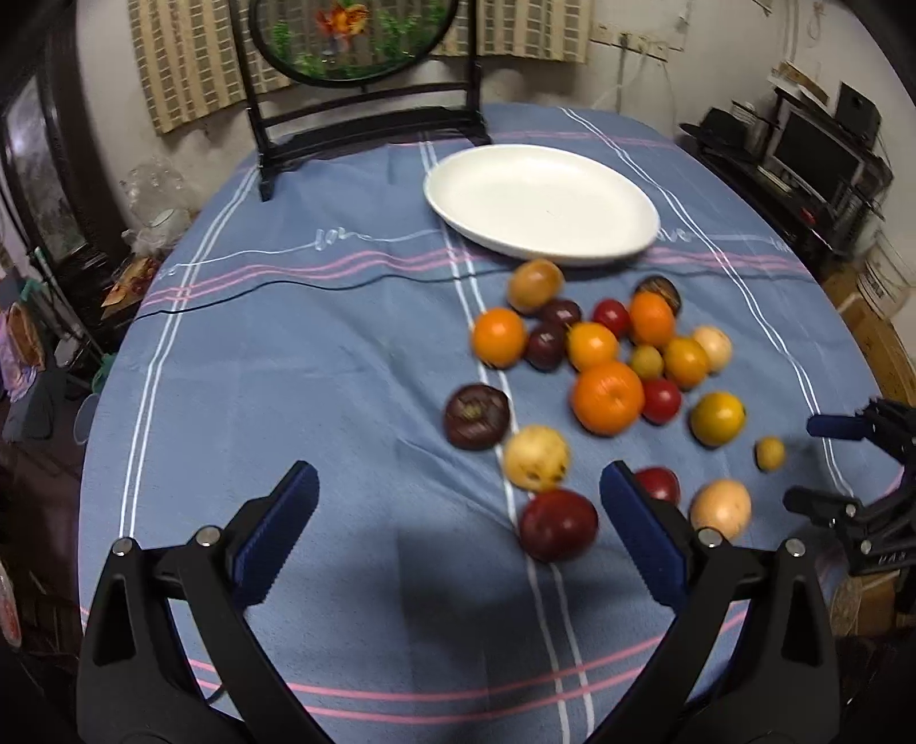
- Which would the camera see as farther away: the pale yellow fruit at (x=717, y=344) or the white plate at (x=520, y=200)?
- The white plate.
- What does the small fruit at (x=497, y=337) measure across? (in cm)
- That'd be about 3.6 cm.
